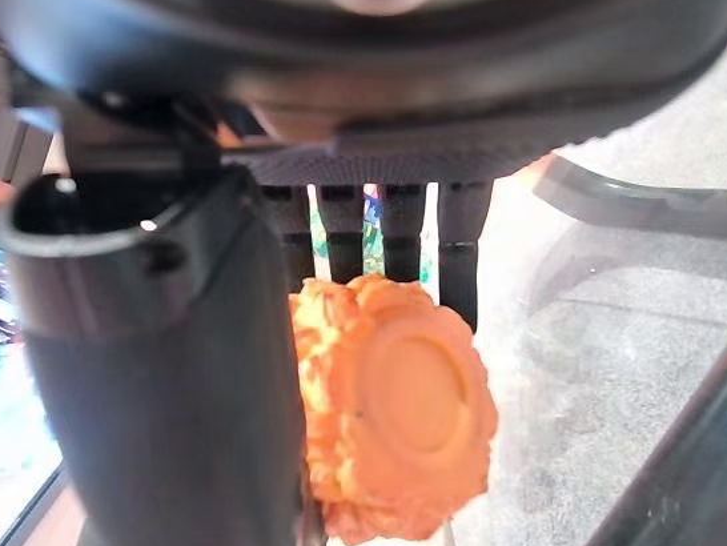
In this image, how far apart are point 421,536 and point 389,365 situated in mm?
38

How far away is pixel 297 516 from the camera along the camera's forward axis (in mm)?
69

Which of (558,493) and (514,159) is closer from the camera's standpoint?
(514,159)

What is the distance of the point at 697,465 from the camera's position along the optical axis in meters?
0.17

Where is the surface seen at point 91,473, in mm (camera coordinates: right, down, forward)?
(-33, 24, 46)

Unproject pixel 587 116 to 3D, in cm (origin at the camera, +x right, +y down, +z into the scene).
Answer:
(3.1, -2.2, 5.7)

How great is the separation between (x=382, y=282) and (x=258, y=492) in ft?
0.18

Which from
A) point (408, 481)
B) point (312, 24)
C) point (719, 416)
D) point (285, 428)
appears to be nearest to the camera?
point (312, 24)

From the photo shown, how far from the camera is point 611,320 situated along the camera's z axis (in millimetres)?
591

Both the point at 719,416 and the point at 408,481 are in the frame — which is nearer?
the point at 408,481

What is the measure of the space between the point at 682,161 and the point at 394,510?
70.0 cm

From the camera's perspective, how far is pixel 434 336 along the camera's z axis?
9.8 cm

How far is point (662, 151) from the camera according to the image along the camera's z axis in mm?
613

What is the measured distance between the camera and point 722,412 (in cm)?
17.4

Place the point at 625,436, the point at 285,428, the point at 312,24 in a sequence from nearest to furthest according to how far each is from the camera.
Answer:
the point at 312,24 → the point at 285,428 → the point at 625,436

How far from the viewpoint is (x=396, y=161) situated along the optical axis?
0.06m

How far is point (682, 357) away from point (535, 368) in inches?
8.61

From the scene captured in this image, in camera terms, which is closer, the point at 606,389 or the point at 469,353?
the point at 469,353

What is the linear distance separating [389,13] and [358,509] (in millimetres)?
86

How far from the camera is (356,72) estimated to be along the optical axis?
0.154 ft

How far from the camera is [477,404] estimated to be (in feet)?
0.32

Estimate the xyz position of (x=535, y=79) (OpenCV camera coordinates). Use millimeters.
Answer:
(22, -25, 52)

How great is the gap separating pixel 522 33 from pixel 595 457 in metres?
0.64
